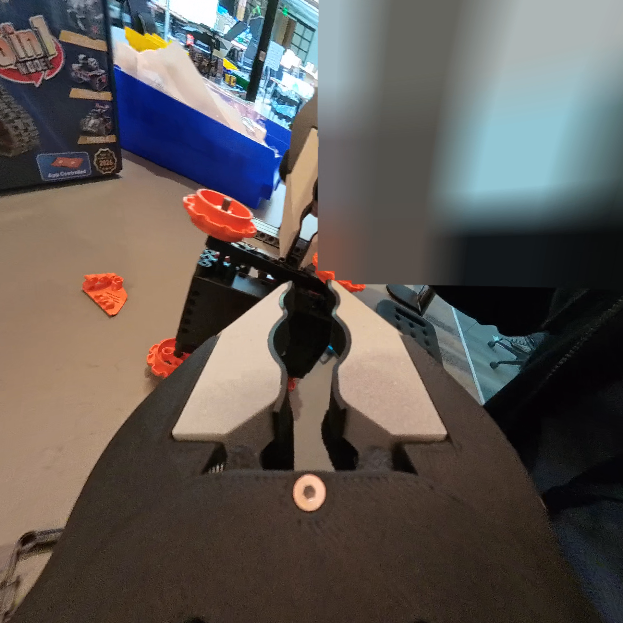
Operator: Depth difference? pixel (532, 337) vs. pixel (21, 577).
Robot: ~263.6 cm
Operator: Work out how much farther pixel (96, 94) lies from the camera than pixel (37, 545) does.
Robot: ~15.6 cm
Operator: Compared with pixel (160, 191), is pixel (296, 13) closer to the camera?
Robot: no
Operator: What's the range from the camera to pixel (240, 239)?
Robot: ~14.5 cm
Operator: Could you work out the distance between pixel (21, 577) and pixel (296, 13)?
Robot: ~689.4 cm
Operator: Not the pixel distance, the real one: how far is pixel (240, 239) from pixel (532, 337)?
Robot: ~353.7 cm
